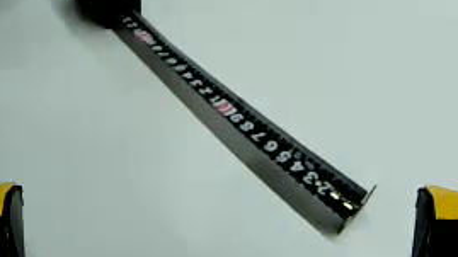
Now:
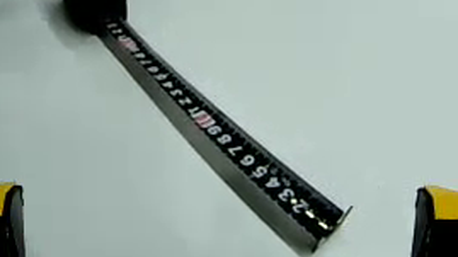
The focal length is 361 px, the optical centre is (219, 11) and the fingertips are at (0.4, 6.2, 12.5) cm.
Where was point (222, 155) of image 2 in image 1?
[245, 141]
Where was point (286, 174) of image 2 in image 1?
[310, 157]
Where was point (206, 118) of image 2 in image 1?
[228, 106]
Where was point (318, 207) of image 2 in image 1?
[342, 188]
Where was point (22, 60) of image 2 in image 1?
[32, 55]
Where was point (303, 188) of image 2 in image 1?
[327, 170]
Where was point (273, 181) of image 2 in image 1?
[297, 165]
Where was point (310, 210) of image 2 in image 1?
[335, 191]
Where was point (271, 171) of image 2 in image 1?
[295, 155]
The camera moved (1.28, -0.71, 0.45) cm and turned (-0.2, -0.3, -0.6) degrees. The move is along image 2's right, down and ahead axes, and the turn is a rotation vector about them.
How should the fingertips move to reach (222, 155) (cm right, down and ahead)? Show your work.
Match in image 1: (245, 141)
Lens distortion: small
Corrected for the turn = (245, 141) rotated by (0.2, 0.3, 0.6) degrees = (246, 140)
Parallax in x = 246 - 222 = 24 px
Pixels from centre = 246 - 219 = 27 px
Depth = (focal length · move right - pixels from centre · move ahead) / parallax = (361 · 1.28 - 27 · 0.45) / 24 = (462.08 - 12.15) / 24 = 449.93 / 24 = 18.7 cm
Right of the camera ≈ 0.2 cm
Down from the camera ≈ 7.9 cm
Offset = (right, down, depth) - fingertips = (0.2, 7.9, 18.7) - (0.4, 6.2, 12.5) = (-0.2, 1.7, 6.2) cm
Would the fingertips close on that exact spot? no
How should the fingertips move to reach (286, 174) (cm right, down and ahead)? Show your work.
Match in image 1: (310, 157)
Lens distortion: significant, but it mostly cancels in the depth
Corrected for the turn = (310, 157) rotated by (0.2, 0.3, 0.6) degrees = (310, 157)
Parallax in x = 310 - 286 = 24 px
Pixels from centre = 310 - 219 = 91 px
Depth = (focal length · move right - pixels from centre · move ahead) / parallax = (361 · 1.28 - 91 · 0.45) / 24 = (462.08 - 40.95) / 24 = 421.13 / 24 = 17.5 cm
Right of the camera ≈ 3.6 cm
Down from the camera ≈ 8.6 cm
Offset = (right, down, depth) - fingertips = (3.6, 8.6, 17.5) - (0.4, 6.2, 12.5) = (3.2, 2.4, 5.0) cm
Would the fingertips close on that exact spot? no
